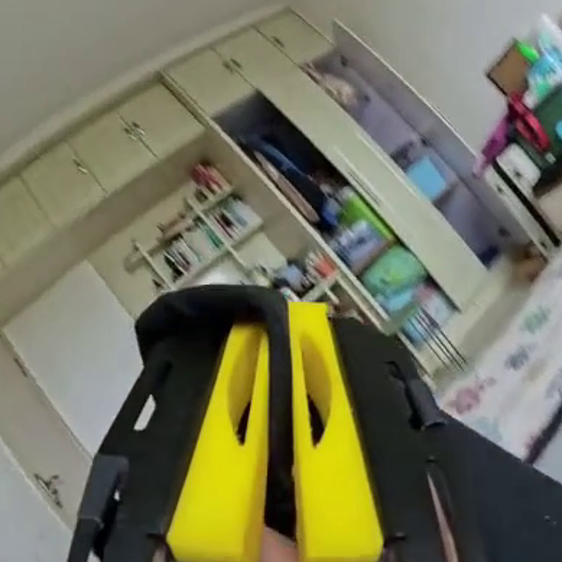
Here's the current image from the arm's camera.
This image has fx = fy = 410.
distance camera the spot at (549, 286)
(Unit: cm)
112.2 centimetres.
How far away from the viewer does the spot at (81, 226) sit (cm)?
The depth is 316.3 centimetres.
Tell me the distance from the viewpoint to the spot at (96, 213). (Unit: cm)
That's 316.4 centimetres.
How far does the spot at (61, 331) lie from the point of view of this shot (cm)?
Maybe 341.8 centimetres.
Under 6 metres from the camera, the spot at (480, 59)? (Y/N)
Y
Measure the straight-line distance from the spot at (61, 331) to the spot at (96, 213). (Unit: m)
Best guess: 1.148 metres.
